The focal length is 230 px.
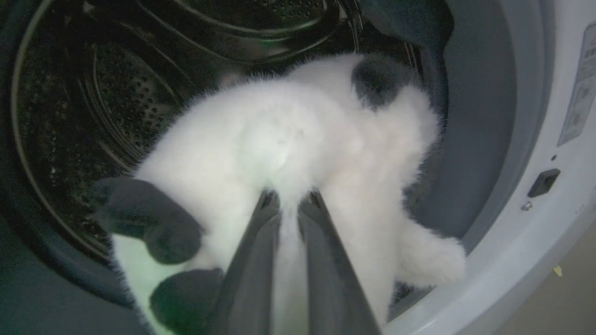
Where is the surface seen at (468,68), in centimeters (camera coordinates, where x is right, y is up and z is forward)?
(9.3, 5.9, 12.3)

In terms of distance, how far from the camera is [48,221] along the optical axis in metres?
0.17

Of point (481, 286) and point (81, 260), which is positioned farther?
point (481, 286)

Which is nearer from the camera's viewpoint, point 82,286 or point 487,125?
point 487,125

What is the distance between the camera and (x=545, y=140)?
6.44 inches

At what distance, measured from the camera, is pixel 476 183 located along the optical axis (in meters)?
0.16

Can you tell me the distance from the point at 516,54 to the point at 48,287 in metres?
0.33

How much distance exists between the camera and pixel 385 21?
11.6cm

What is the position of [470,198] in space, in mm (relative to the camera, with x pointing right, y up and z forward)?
(129, -17, 170)

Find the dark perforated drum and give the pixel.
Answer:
(93, 93)

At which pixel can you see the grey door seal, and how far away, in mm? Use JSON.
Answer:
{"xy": [479, 117], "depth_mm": 137}

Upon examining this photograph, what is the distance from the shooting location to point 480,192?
16.5 centimetres

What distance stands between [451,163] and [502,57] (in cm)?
7.2

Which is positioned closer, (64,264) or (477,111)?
(477,111)

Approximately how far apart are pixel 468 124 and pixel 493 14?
0.202 feet

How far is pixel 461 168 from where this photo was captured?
0.533ft

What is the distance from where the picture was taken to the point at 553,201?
0.19 metres

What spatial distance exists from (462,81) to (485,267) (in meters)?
0.20

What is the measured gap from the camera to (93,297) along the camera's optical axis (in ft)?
0.58

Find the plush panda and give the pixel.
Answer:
(288,149)
